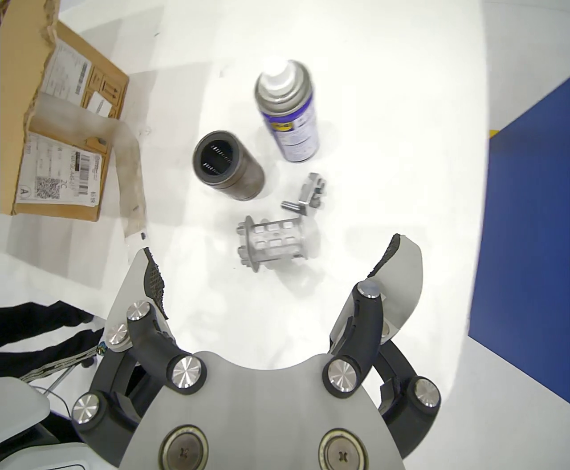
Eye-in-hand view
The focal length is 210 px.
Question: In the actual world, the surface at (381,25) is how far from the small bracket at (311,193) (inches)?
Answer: 8.6 inches.

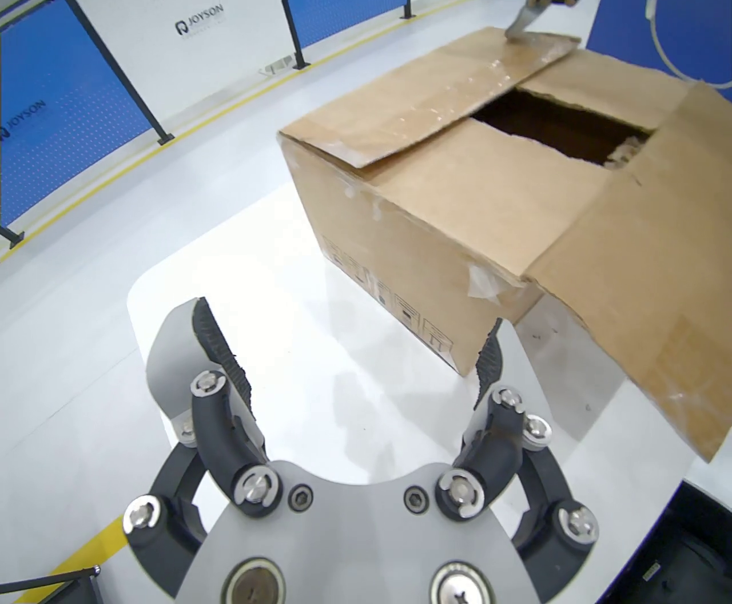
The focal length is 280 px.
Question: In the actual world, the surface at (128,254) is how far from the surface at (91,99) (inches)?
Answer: 52.2 inches.

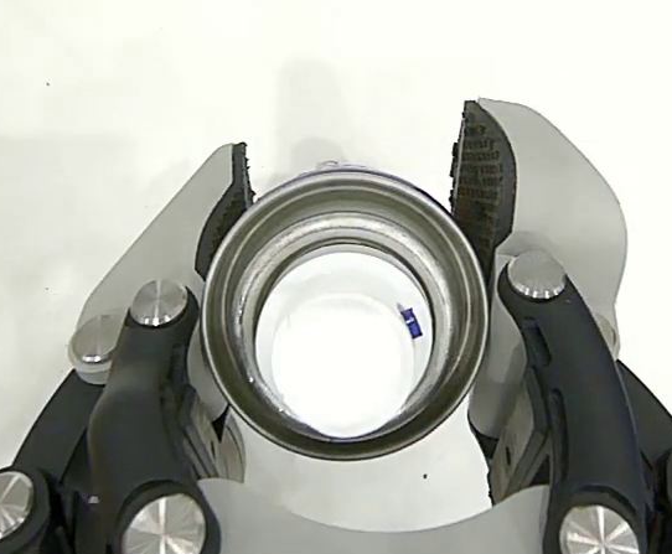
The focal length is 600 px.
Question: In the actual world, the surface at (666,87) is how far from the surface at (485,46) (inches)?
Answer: 2.6 inches.

